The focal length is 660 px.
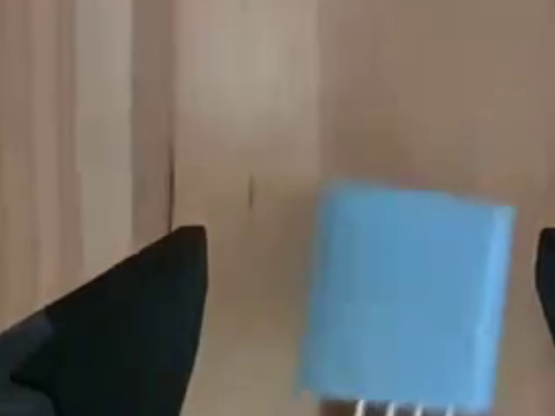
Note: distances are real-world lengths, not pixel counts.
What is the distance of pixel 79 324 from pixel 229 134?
9.5 centimetres

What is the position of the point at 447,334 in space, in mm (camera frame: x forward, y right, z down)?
(135, 35, 26)

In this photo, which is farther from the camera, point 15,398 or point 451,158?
point 451,158

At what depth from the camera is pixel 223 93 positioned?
6.37 inches

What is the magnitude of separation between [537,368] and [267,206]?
0.255 ft

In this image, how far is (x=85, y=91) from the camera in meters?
0.17

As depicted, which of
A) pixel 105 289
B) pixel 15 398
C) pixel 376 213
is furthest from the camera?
pixel 376 213

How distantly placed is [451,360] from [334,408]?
4.1 centimetres

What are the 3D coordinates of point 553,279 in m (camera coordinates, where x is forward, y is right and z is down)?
(0.099, 0.043, 0.011)

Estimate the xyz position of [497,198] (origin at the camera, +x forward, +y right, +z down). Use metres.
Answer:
(0.157, 0.054, -0.002)

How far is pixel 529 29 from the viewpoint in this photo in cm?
15.3

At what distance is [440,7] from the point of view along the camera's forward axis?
0.15 m

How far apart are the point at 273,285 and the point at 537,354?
0.07 metres

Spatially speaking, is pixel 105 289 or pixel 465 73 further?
pixel 465 73

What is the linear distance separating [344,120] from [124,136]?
5.5 centimetres

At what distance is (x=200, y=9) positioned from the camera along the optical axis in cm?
16.0

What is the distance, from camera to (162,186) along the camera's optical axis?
6.51 inches

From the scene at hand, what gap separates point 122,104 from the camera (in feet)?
0.54

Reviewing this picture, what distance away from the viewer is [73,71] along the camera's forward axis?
16.5 centimetres

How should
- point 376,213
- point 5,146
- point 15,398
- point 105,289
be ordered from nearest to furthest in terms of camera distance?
point 15,398, point 105,289, point 376,213, point 5,146

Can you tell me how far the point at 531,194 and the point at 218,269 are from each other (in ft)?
0.26

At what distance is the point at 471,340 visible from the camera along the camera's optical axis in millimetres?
135

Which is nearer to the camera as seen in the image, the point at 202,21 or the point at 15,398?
the point at 15,398
